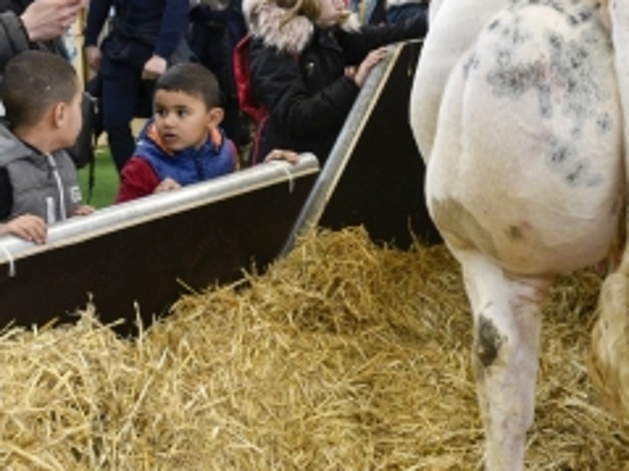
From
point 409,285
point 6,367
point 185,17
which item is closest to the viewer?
point 6,367

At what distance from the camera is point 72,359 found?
225 centimetres

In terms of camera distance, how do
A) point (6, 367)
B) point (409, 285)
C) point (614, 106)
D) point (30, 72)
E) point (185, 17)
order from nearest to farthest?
point (614, 106) < point (6, 367) < point (30, 72) < point (409, 285) < point (185, 17)

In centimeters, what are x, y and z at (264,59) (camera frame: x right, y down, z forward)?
(-16, -56, 361)

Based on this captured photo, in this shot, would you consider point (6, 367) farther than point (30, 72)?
No

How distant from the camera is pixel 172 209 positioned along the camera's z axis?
105 inches

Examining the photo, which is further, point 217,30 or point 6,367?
point 217,30

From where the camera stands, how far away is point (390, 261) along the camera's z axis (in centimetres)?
334

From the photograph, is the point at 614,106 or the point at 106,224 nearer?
the point at 614,106

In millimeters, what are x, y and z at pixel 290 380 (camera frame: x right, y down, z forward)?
(-53, 330, 2653)

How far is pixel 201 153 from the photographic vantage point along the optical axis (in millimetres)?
3324

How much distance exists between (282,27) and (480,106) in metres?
1.87

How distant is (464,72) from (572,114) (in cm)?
21

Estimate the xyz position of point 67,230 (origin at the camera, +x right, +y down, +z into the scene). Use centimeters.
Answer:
(-51, -1, 237)

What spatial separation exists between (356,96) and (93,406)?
1.57 meters

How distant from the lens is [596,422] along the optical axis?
2476 millimetres

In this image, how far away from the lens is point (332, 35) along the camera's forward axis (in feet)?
12.4

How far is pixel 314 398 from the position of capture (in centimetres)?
263

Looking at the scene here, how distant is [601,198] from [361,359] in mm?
1239

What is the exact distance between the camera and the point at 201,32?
6033 mm

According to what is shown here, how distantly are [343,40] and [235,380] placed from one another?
167cm

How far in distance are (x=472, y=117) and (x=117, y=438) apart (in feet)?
3.08

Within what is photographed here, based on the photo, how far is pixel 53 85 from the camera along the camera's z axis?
2.70 m
